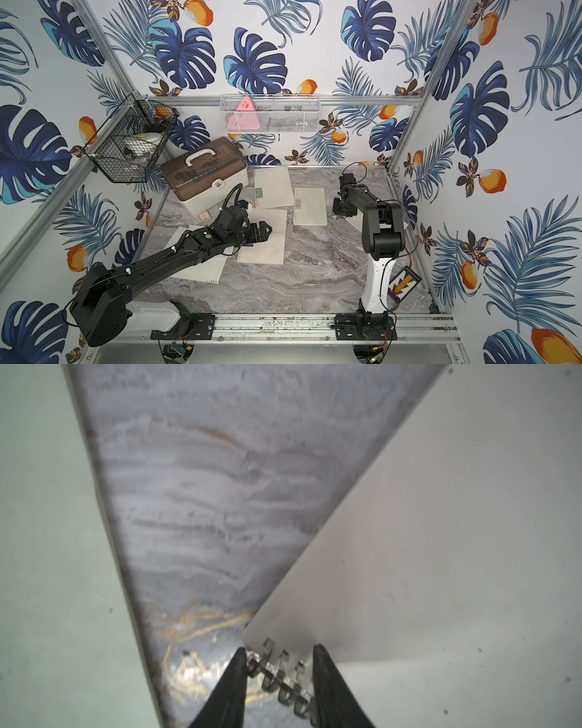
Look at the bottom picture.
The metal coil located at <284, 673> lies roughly 0.008 metres from the fingertips.
